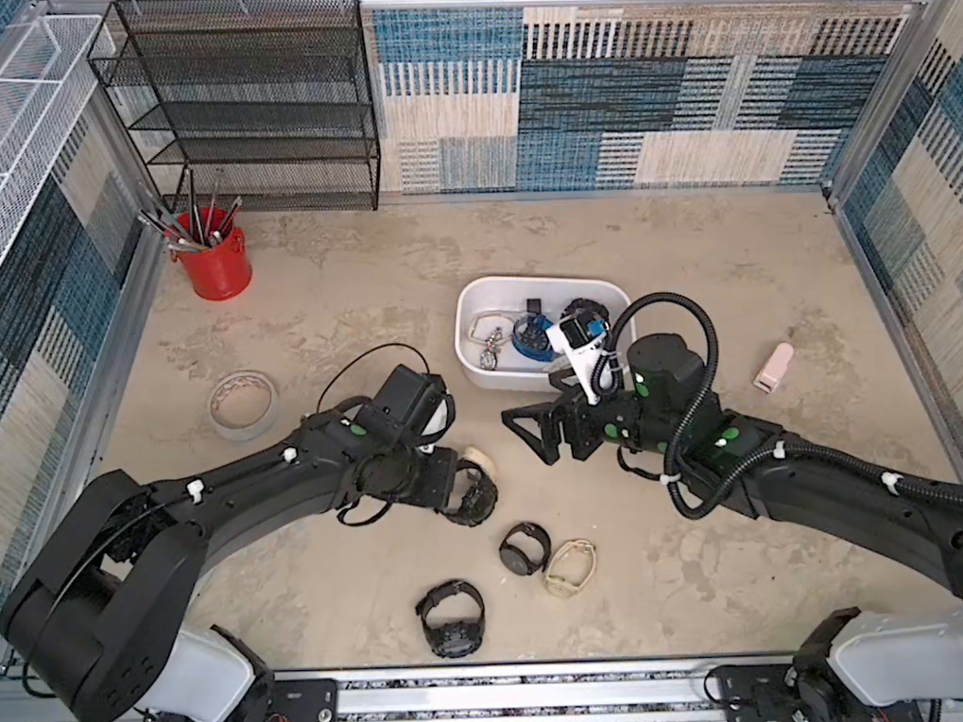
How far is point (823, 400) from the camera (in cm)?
98.7
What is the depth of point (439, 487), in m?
0.787
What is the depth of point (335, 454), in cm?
61.2
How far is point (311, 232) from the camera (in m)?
1.192
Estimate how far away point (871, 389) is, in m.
1.000
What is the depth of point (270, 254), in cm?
116.8
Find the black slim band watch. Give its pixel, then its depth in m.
(525, 549), 0.856 m
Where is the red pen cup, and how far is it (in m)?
(220, 270), 1.096 m
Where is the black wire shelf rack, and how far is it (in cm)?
(292, 120), 115.5 cm
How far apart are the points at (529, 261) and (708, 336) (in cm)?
50.1
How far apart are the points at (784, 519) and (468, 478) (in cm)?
41.6
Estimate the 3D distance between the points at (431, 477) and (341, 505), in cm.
18.9
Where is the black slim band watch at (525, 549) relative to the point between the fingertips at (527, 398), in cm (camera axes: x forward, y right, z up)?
2.1, -0.1, -18.4
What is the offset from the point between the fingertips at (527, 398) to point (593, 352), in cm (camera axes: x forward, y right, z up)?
-9.2, 6.1, 6.4
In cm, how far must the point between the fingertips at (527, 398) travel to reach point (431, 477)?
14.2
